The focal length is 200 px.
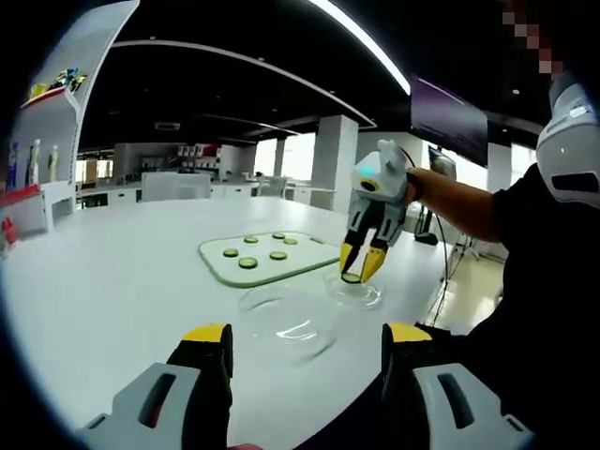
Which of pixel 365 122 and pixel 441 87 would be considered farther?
pixel 365 122

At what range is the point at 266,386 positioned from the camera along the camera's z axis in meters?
0.121

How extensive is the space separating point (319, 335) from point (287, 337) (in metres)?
0.035

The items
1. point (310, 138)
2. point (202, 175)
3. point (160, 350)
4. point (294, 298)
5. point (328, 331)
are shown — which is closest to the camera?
point (160, 350)

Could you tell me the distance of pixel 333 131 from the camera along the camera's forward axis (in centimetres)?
440.4

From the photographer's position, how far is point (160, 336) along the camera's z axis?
0.139 meters

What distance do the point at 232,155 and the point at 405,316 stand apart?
20.852 feet

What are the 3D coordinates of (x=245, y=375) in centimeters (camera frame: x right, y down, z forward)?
(-5.2, 12.4, 12.8)

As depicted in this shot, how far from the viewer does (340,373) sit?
14.2cm

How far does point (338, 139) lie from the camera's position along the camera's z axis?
169.70 inches

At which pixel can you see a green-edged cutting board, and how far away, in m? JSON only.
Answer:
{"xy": [262, 258], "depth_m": 0.362}

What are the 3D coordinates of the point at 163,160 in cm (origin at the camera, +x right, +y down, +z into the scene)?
(-425.5, -201.7, 452.3)

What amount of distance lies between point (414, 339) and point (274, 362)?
12.8cm

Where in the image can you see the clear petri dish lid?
(286, 314)

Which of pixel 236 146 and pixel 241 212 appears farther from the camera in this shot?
pixel 236 146

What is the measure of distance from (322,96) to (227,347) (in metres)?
4.347

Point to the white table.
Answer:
[112, 281]

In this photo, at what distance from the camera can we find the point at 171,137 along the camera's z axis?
4455mm

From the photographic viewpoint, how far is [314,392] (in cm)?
12.0

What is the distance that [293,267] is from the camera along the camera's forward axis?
1.110ft

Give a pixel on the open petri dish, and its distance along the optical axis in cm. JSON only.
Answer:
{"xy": [352, 292], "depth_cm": 28.5}
